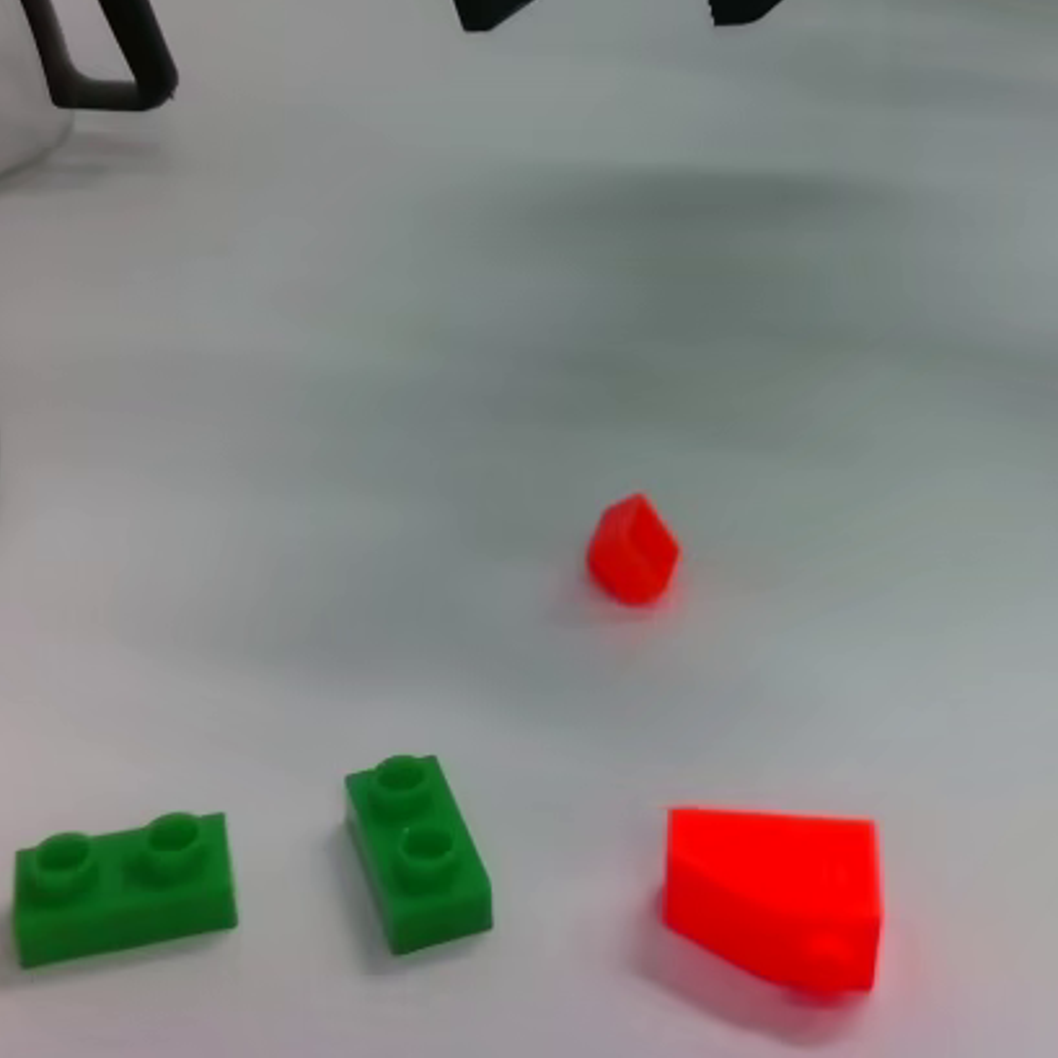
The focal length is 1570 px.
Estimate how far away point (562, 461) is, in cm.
36.0
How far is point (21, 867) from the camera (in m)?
0.238
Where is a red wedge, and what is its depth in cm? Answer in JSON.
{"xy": [772, 898], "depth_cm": 22.6}
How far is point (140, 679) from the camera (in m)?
0.291
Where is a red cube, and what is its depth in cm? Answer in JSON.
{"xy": [635, 549], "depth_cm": 30.9}
